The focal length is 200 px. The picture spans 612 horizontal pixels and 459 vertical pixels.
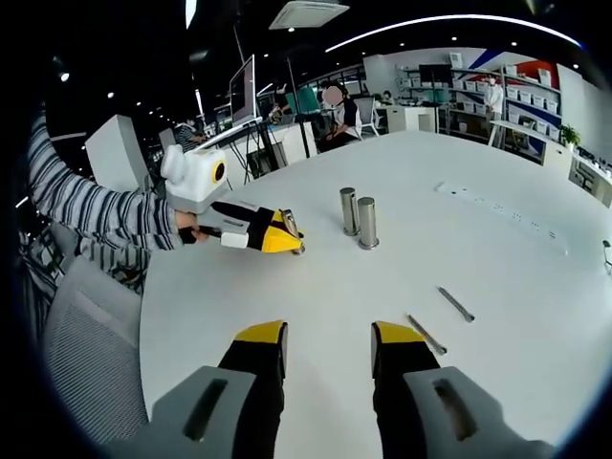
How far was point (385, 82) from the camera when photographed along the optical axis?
14.436 ft

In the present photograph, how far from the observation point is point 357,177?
0.444 meters

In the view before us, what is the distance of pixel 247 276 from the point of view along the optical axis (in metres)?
0.252

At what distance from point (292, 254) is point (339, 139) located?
92.16 inches

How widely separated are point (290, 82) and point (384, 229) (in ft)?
6.132

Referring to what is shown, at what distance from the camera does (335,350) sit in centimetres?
15.6

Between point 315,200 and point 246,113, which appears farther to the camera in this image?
point 246,113

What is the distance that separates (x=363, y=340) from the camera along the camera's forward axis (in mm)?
158

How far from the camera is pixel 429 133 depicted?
78.0 centimetres

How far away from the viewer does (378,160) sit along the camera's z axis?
52.5cm

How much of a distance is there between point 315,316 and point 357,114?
99.84 inches

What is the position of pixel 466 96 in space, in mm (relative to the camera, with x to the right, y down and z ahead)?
(3565, -3340, 3003)

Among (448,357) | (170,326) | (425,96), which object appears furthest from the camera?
(425,96)

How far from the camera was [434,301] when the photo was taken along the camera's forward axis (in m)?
0.170

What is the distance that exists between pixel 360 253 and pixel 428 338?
13.3 centimetres

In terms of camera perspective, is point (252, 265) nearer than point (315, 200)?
Yes

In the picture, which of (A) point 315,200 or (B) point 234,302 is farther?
(A) point 315,200

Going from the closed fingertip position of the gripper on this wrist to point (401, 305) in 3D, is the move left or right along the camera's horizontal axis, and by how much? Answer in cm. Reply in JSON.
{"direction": "right", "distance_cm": 7.7}

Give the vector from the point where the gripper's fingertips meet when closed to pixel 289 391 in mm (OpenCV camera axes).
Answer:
(-28, 68, 4)

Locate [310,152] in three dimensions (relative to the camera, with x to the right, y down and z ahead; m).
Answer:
(-0.089, -0.913, 2.128)

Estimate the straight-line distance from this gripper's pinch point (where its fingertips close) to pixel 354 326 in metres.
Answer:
0.060

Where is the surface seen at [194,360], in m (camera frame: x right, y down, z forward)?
(-0.134, 0.136, 0.157)

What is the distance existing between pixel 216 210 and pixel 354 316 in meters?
0.207

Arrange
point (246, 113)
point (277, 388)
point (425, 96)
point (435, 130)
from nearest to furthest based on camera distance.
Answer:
point (277, 388), point (246, 113), point (435, 130), point (425, 96)

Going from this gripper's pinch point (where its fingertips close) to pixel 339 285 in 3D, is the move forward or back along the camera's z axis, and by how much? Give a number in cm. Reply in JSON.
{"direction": "forward", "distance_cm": 9.0}

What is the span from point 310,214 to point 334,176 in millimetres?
172

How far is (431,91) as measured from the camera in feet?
8.826
